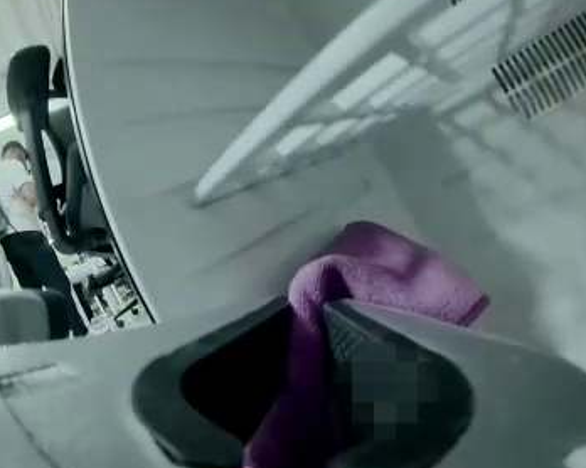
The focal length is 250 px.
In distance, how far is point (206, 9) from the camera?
0.478 ft

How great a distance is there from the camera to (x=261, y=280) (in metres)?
0.139

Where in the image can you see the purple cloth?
(381, 268)

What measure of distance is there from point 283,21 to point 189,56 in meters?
0.134

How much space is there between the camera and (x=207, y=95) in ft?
0.454

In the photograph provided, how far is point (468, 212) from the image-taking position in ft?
0.645

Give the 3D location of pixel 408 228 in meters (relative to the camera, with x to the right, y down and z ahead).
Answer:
(0.112, -0.003, 0.237)

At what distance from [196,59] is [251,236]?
120mm

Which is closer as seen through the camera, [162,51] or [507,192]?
[162,51]

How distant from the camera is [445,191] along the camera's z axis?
0.202 meters

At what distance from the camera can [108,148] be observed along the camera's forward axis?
102 millimetres

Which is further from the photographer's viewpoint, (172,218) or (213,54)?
(213,54)

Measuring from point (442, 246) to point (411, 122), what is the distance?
0.123 m

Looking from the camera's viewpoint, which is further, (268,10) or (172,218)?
(268,10)

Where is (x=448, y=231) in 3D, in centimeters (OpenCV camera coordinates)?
(14.4, 0.3, 21.6)

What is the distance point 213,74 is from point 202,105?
0.028 meters

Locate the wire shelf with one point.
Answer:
[440, 69]

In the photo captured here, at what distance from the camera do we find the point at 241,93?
15.4 cm

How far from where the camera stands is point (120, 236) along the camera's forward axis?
10.3 cm
